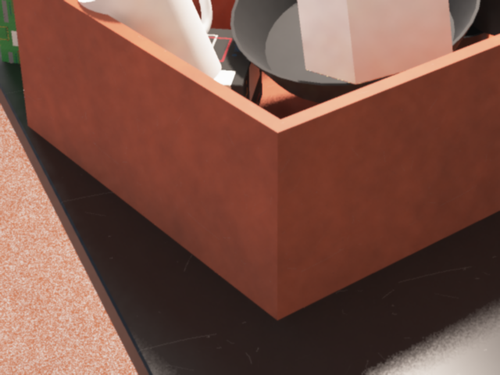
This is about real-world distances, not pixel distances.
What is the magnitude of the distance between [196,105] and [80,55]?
18.0 cm

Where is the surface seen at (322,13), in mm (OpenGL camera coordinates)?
(63, 151, -1092)

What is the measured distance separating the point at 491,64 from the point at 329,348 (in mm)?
268

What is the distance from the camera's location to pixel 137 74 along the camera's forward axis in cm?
104.1

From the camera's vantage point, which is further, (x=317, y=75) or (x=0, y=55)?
(x=0, y=55)

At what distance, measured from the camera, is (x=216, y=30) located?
4.158 feet

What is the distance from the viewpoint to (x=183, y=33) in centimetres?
109.3

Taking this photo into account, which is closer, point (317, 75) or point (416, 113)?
point (416, 113)

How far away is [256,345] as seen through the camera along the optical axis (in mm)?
965

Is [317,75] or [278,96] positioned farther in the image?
[278,96]

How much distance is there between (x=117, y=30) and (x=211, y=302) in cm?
24.1

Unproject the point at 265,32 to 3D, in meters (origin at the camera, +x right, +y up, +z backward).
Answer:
(0.015, 0.155, -1.258)

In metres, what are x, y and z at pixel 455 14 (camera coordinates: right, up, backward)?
(0.200, 0.168, -1.221)

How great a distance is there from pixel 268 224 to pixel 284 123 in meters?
0.086

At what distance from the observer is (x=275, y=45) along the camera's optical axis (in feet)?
4.089

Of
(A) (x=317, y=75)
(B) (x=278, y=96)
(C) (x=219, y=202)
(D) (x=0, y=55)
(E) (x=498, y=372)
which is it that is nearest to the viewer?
(E) (x=498, y=372)

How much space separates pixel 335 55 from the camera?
1091 millimetres

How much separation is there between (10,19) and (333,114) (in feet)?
1.779

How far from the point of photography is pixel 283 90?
1.313 m

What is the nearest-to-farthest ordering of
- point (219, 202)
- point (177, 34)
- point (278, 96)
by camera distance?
point (219, 202) → point (177, 34) → point (278, 96)

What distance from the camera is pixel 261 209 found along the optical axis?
955 mm

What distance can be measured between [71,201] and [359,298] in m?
0.291

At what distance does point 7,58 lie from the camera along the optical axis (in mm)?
1378
